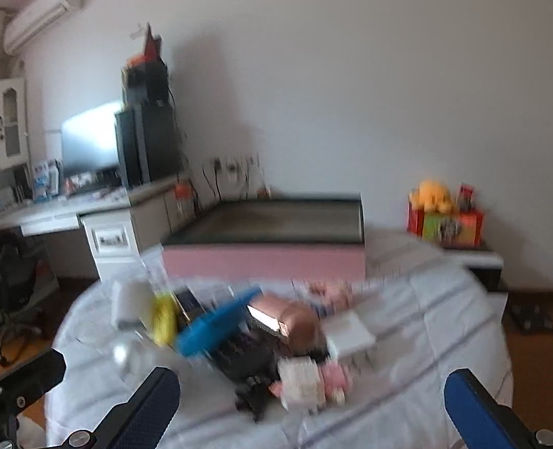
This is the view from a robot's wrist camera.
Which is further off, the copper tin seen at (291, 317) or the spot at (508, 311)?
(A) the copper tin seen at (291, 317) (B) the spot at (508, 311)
(B) the spot at (508, 311)
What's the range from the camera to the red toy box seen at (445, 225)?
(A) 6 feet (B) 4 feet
(B) 4 feet
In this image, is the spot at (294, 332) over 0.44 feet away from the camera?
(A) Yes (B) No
(A) Yes
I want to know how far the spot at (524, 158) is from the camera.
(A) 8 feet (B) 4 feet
(B) 4 feet
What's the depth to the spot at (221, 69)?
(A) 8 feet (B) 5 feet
(B) 5 feet
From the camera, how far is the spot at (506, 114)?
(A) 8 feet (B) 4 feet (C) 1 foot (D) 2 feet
(B) 4 feet
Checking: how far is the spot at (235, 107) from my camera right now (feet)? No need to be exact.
5 feet
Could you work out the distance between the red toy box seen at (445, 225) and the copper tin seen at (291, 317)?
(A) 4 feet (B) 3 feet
(A) 4 feet
